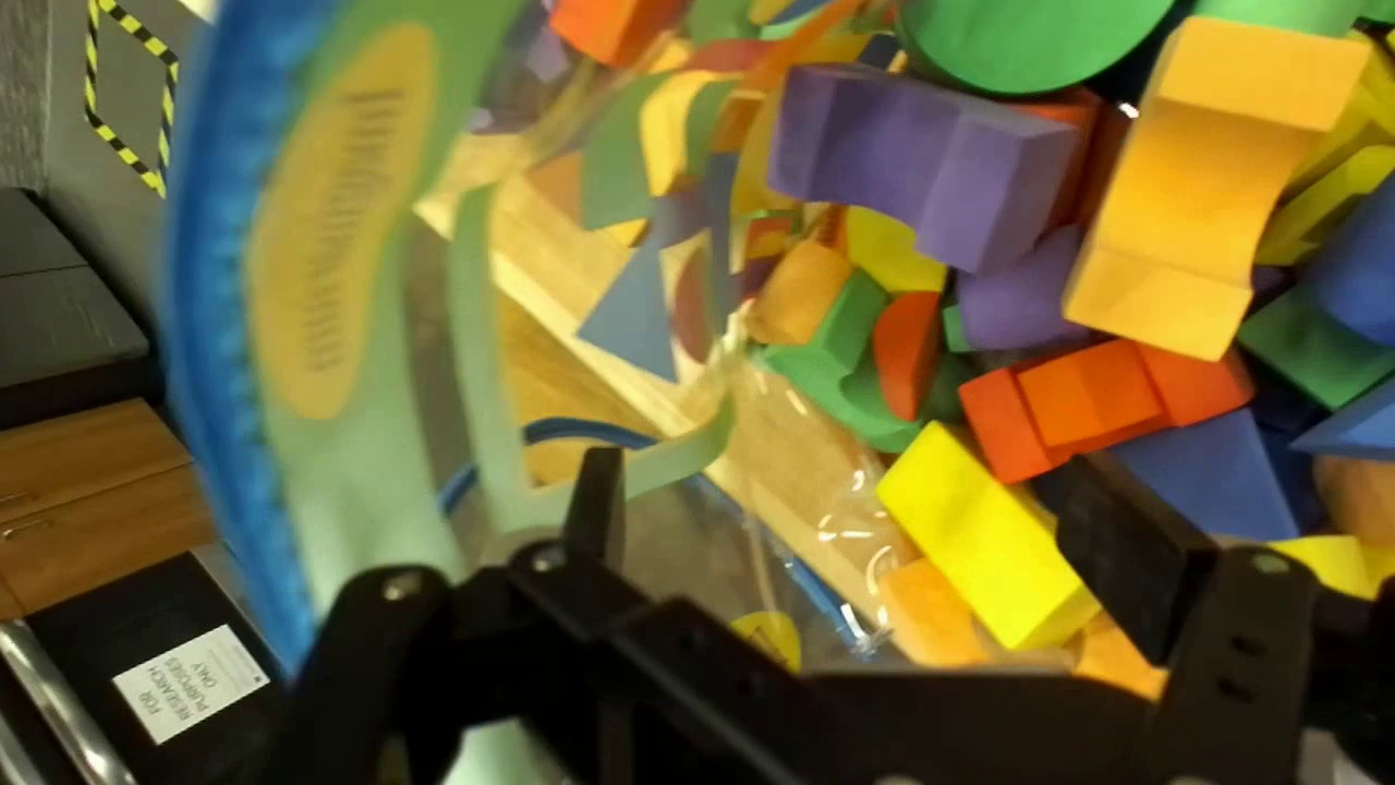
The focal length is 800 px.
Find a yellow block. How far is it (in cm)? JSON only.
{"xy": [986, 540], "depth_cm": 27.4}
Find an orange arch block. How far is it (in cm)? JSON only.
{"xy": [1215, 185], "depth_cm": 20.2}
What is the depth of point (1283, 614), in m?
0.101
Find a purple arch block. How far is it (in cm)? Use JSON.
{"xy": [926, 164], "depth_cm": 23.2}
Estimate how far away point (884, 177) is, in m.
0.241
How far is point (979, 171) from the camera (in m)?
0.219
